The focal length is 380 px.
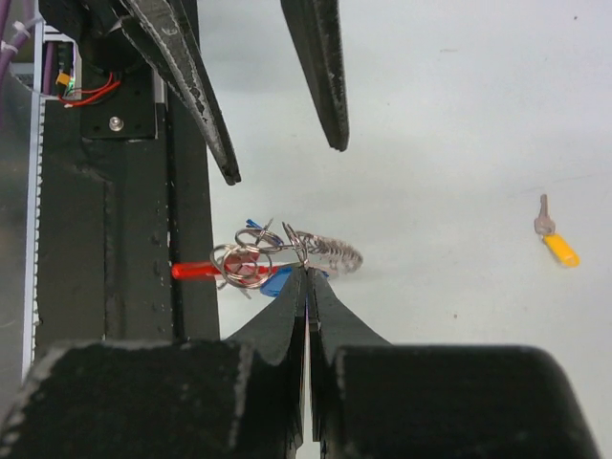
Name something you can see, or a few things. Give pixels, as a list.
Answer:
- red strap (191, 271)

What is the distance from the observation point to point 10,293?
332 mm

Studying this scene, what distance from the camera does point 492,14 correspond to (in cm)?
50.8

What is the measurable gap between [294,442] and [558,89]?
0.586 metres

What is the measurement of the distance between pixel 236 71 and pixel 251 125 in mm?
70

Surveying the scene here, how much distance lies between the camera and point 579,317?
424mm

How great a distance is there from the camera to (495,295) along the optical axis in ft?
1.356

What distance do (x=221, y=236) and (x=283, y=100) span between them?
0.171 m

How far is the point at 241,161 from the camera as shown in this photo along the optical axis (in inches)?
15.74

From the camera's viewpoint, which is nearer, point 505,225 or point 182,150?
point 182,150

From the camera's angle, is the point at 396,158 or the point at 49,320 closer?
the point at 49,320

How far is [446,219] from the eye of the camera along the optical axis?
0.424 metres

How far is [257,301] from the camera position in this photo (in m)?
0.369

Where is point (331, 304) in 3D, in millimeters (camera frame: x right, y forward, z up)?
(6, 102, -20)

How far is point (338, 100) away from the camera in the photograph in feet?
0.390

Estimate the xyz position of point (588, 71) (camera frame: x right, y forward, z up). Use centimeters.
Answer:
(38.6, 51.3, 22.2)

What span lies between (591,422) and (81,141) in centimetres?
60.9

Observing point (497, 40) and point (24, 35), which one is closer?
point (24, 35)
